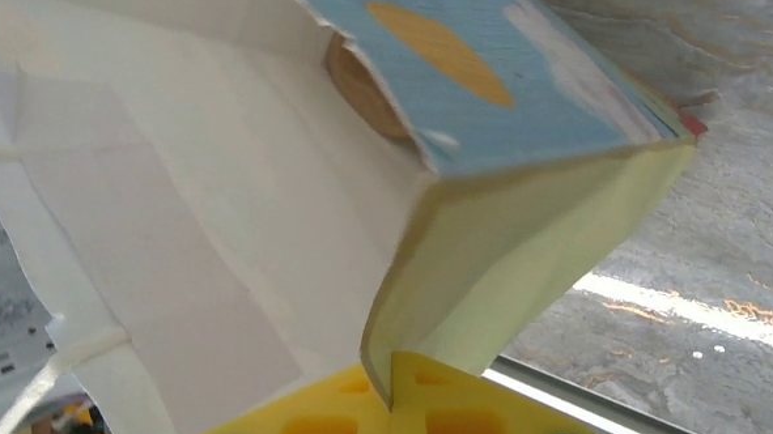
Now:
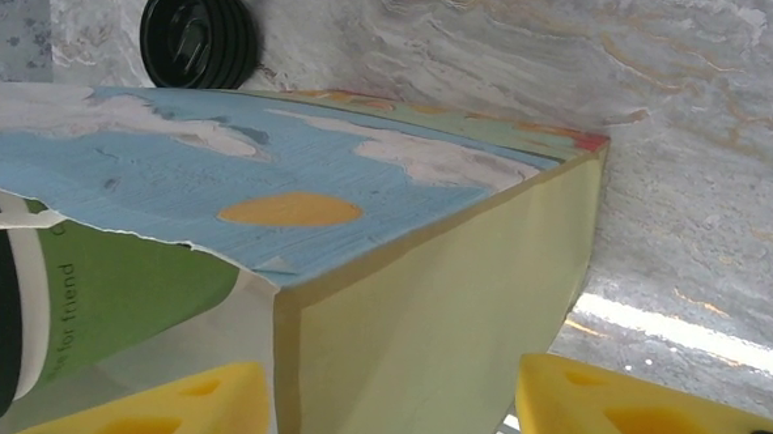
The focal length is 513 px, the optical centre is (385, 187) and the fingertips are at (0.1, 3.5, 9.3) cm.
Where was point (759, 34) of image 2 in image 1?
out of view
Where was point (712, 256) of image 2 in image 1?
out of view
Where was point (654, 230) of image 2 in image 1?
[725, 215]
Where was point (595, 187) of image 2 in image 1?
[677, 172]
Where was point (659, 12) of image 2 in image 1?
out of view
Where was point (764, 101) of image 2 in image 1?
out of view
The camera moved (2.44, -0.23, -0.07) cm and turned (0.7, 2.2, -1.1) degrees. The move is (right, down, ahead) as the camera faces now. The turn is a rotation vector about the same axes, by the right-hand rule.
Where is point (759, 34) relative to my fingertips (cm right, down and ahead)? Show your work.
Same point in image 1: out of view, so can't triangulate
Depth by eye ≈ 24.8 cm
Right of the camera ≈ 18.4 cm
Down from the camera ≈ -7.5 cm
Offset = (right, down, depth) - fingertips = (18.4, -7.5, 24.8) - (0.1, 3.5, 9.3) = (18.3, -11.0, 15.5) cm
If I closed now, would that point be between the fingertips? no
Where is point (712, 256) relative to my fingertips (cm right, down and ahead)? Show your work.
Same point in image 1: out of view, so can't triangulate
Depth by eye ≈ 27.4 cm
Right of the camera ≈ 17.7 cm
Down from the camera ≈ 3.8 cm
Offset = (right, down, depth) - fingertips = (17.7, 3.8, 27.4) - (0.1, 3.5, 9.3) = (17.6, 0.3, 18.1) cm
If I closed now, would that point be between the fingertips? no
